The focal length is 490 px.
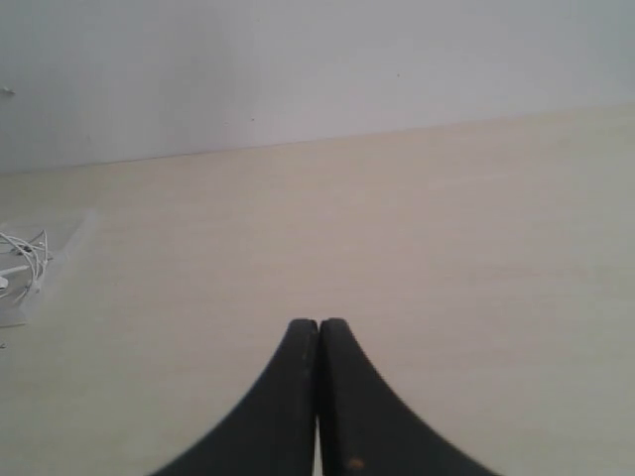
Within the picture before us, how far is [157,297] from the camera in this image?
45.4cm

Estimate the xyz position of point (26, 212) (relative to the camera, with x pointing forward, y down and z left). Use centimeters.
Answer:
(63.6, -0.7, 37.3)

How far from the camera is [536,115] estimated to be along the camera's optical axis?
2.281 feet

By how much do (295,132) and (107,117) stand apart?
0.269 m

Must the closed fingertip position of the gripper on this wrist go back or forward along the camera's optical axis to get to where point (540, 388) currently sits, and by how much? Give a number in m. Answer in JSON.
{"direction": "forward", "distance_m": 0.200}

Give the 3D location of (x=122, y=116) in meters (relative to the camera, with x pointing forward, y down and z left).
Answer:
(0.705, -0.146, 0.277)

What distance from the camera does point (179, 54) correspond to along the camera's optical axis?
0.653m

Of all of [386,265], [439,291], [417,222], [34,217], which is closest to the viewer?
[439,291]

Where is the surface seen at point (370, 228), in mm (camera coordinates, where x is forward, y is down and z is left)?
(504, 10, -57)

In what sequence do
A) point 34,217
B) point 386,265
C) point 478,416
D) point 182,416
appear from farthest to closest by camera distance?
point 34,217 > point 386,265 > point 182,416 > point 478,416

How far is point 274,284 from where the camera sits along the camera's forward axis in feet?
1.468

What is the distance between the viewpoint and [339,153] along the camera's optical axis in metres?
0.675

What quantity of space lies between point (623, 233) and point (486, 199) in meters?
0.128

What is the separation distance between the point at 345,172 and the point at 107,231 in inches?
11.55

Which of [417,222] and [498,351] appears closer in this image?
[498,351]

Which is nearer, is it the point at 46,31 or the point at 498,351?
the point at 498,351

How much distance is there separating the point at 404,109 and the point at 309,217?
247 millimetres

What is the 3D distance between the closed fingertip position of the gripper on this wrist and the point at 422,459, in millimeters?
57

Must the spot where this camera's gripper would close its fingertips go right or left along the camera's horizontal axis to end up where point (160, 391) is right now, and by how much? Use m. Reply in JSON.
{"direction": "left", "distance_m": 0.115}

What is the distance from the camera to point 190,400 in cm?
34.9

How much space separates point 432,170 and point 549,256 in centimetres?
19.9

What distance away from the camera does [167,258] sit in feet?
1.660

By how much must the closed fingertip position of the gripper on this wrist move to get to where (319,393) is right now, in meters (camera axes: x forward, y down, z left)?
(-0.019, 0.002, 0.001)

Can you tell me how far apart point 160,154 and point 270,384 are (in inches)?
27.51

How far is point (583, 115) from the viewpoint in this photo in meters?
0.678

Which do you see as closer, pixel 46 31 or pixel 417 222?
pixel 417 222

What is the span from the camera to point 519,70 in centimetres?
65.0
